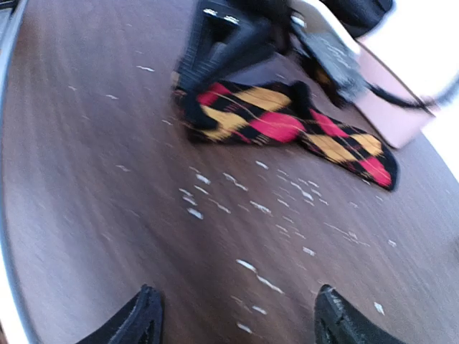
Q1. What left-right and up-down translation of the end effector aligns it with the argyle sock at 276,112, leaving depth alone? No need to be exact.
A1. 3 centimetres to the right and 5 centimetres up to line up with the argyle sock at 276,112.

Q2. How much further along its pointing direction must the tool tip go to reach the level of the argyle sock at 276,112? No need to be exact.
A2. 14 centimetres along the approach axis.

